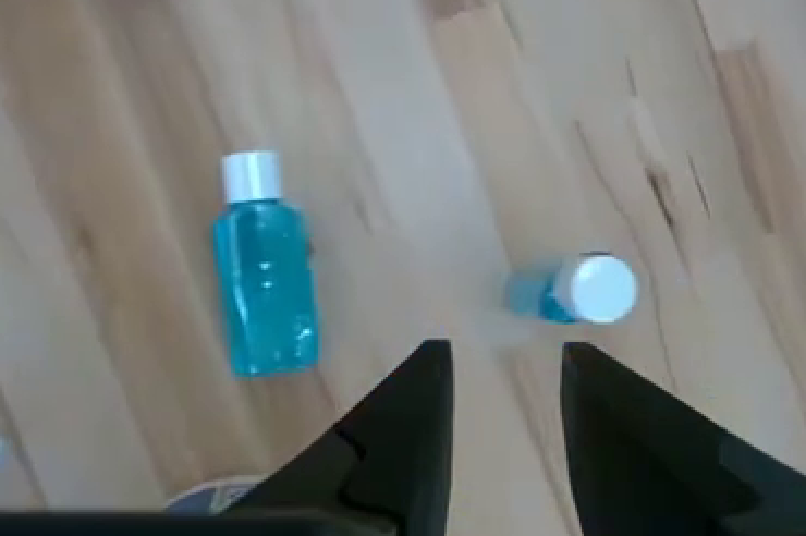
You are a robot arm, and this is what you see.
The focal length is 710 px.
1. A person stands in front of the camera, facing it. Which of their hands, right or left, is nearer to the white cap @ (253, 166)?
right
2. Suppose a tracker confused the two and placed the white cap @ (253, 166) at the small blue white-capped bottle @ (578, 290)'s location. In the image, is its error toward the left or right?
right
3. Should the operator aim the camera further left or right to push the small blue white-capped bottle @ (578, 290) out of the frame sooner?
left
